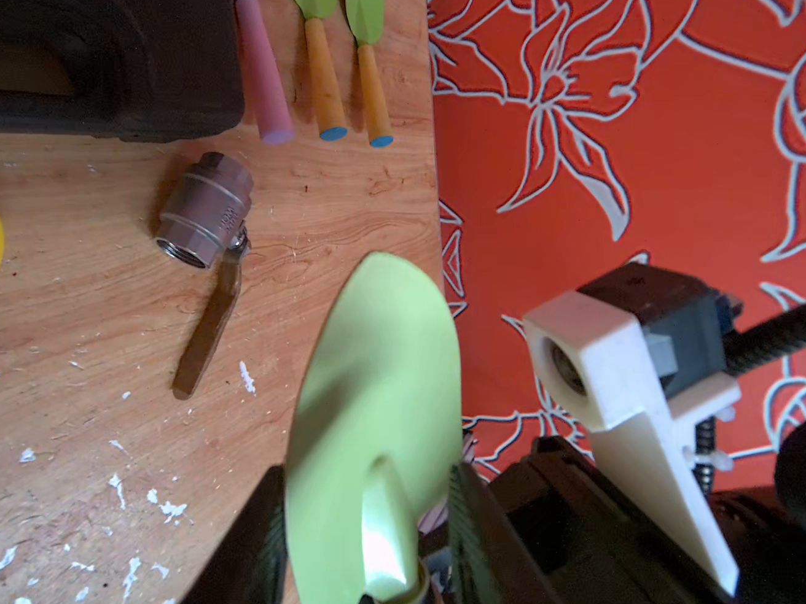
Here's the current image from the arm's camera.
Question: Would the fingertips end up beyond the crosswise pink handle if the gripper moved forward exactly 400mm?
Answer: yes

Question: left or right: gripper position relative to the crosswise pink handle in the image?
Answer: right

